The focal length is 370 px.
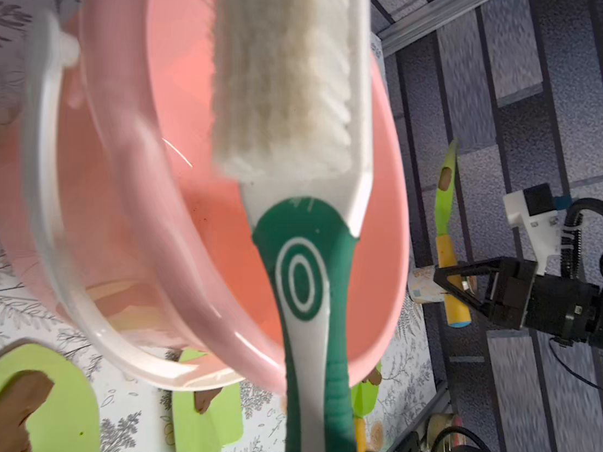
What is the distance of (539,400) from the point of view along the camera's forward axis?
0.672m

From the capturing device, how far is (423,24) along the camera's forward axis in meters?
0.817

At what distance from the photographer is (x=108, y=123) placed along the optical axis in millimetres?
99

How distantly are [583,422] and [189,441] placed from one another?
723 millimetres

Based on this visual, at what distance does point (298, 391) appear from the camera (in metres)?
0.079

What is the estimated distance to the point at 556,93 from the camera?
67.4 cm

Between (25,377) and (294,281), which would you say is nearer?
(294,281)

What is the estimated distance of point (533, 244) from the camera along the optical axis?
37.7 cm

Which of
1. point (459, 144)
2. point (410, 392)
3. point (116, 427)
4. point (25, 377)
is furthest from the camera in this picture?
point (459, 144)

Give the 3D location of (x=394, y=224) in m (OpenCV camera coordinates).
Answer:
(0.056, 0.000, 0.220)

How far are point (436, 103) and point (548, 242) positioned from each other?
0.514m

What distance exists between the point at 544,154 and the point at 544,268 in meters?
0.398

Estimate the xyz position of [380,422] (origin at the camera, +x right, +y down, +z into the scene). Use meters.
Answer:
(0.120, 0.278, 0.527)

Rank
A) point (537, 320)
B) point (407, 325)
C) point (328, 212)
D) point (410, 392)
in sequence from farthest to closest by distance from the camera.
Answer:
1. point (407, 325)
2. point (410, 392)
3. point (537, 320)
4. point (328, 212)

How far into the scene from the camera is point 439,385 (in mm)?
770

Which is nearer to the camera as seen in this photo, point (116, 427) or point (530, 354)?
point (116, 427)

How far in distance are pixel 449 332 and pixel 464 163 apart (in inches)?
13.41

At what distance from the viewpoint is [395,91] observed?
87.1 cm

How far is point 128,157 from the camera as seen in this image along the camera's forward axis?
0.098 metres

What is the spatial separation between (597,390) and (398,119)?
641mm

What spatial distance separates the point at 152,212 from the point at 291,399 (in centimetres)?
5.7

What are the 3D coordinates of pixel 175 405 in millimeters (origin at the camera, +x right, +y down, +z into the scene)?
(-98, 132, 283)

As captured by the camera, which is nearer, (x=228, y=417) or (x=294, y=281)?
(x=294, y=281)
